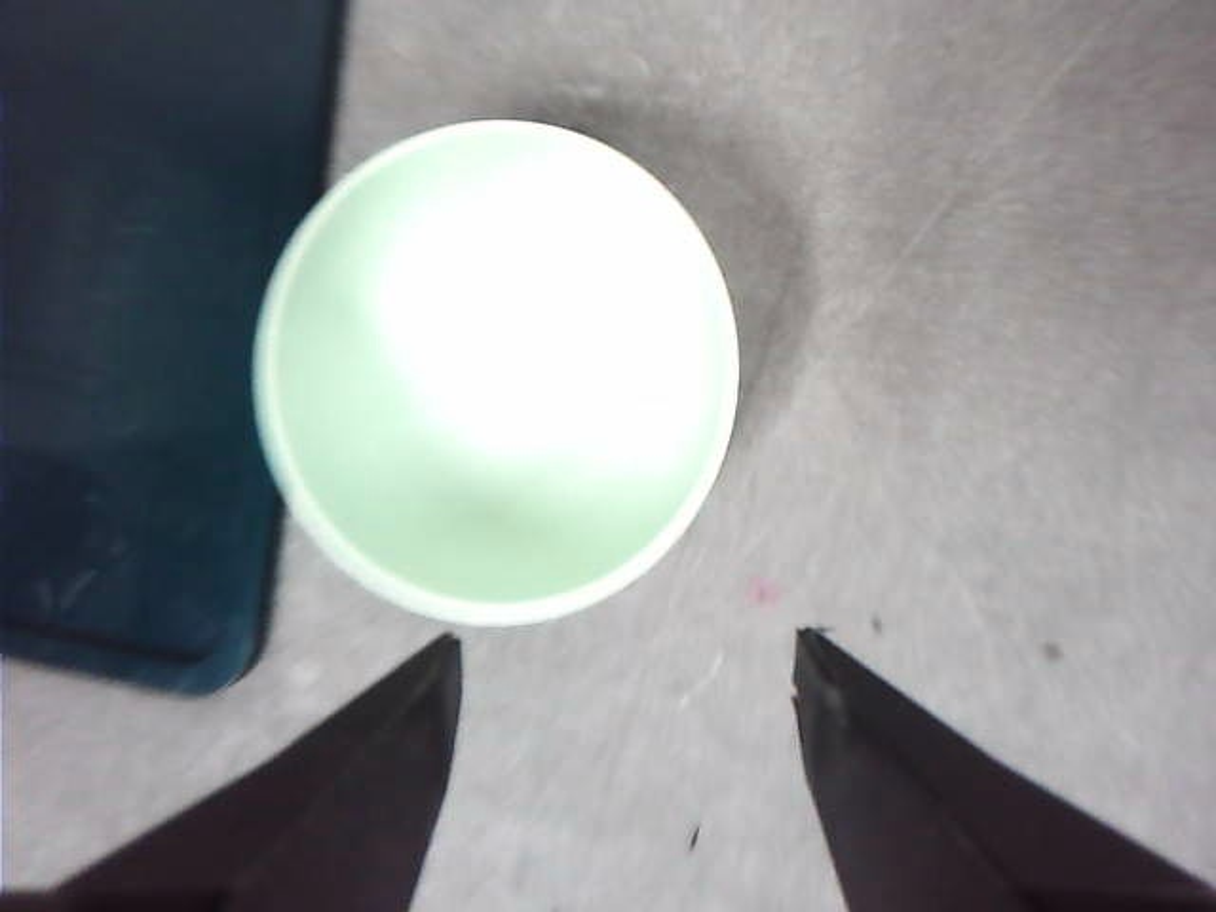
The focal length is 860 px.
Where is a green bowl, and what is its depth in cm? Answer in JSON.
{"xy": [496, 360], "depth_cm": 29.4}
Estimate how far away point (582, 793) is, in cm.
29.5
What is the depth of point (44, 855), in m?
0.327
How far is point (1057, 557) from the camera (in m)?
0.269
